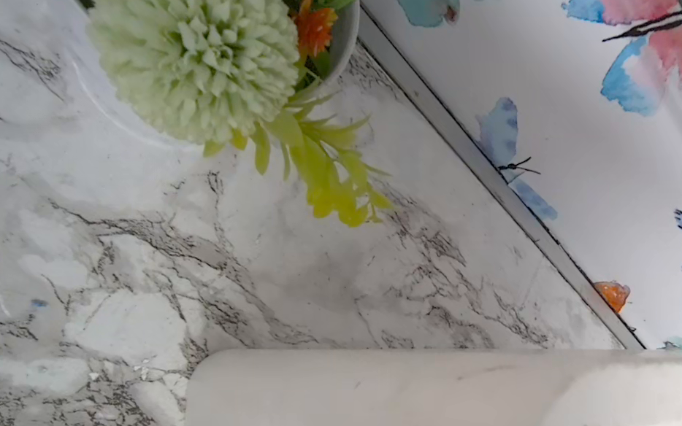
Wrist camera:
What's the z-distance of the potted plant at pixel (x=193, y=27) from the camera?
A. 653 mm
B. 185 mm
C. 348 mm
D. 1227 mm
B.
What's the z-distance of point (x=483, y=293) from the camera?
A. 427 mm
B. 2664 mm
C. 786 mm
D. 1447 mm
A.
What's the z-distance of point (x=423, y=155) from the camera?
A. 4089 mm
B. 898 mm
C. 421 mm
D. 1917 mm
C.
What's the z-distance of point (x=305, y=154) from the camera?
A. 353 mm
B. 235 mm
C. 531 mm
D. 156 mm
B.
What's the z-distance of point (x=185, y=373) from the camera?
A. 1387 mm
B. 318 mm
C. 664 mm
B.
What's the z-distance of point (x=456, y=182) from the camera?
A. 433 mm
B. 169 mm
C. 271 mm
A.
